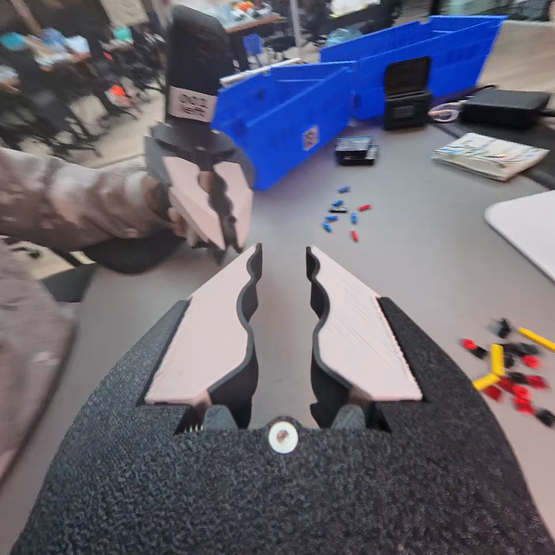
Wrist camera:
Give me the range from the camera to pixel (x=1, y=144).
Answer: About 270.1 centimetres from the camera.
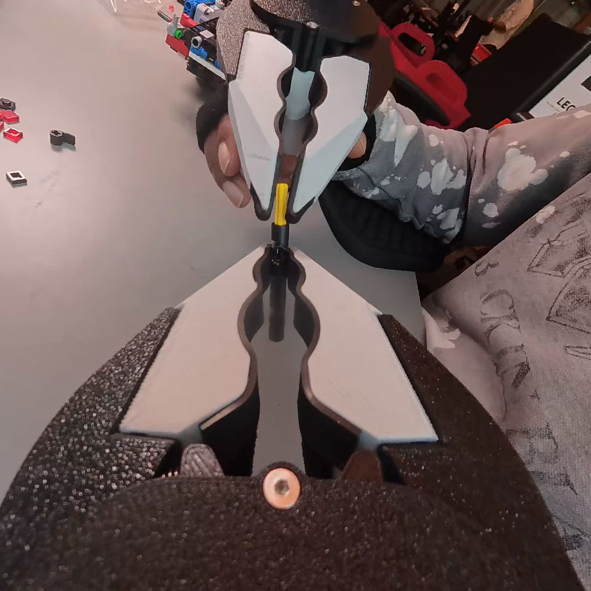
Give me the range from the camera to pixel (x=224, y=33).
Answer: About 14.6 centimetres from the camera.
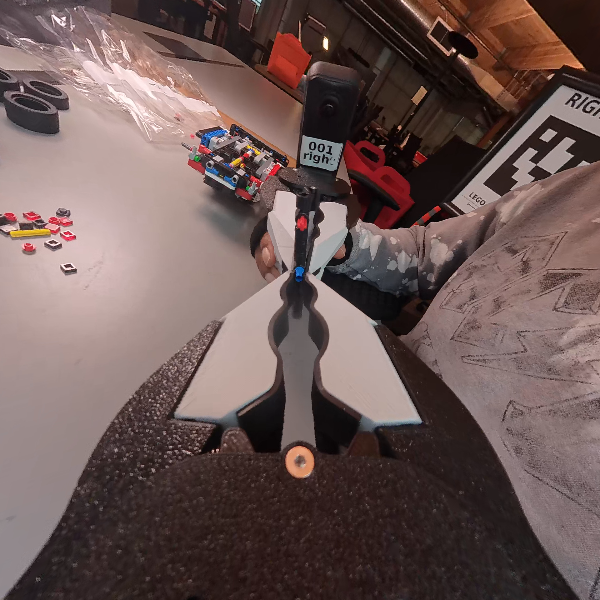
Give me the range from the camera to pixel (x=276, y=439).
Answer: About 20.0 centimetres from the camera.
